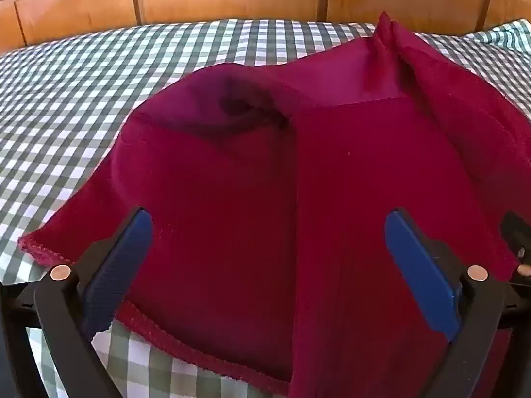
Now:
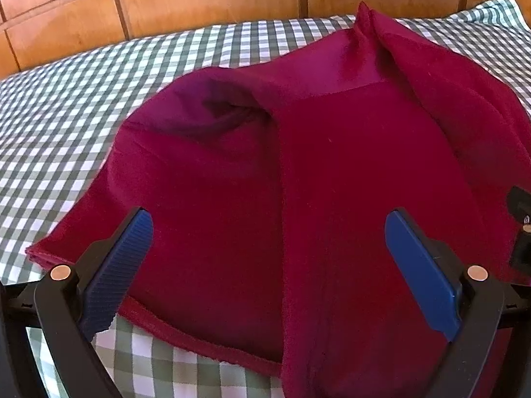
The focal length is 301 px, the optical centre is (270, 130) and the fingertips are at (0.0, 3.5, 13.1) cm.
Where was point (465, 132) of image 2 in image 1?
[480, 156]
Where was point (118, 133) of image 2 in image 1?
[124, 123]
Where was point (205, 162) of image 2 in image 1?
[214, 163]
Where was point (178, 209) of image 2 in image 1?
[183, 211]
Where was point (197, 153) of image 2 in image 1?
[207, 152]
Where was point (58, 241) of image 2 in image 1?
[53, 233]
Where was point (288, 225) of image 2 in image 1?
[300, 239]
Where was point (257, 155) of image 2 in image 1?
[271, 161]
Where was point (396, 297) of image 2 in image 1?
[404, 321]
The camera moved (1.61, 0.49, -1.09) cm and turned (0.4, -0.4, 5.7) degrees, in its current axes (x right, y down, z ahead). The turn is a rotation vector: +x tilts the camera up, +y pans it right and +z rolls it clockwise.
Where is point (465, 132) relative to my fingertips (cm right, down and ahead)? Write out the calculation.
Same point in image 1: (480, 156)
Lens distortion: too large to triangulate
Depth ≈ 24.4 cm
Right of the camera ≈ 18.7 cm
Down from the camera ≈ 0.2 cm
Offset = (right, down, depth) - fingertips = (18.7, 0.2, 24.4) - (0.0, 3.5, 13.1) = (18.7, -3.3, 11.3) cm
Would the fingertips close on that exact spot? no
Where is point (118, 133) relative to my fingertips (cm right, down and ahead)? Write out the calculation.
Same point in image 1: (124, 123)
Lens distortion: too large to triangulate
Depth ≈ 25.3 cm
Right of the camera ≈ -14.1 cm
Down from the camera ≈ 0.3 cm
Offset = (right, down, depth) - fingertips = (-14.1, 0.3, 25.3) - (0.0, 3.5, 13.1) = (-14.1, -3.2, 12.2) cm
Would the fingertips close on that exact spot? no
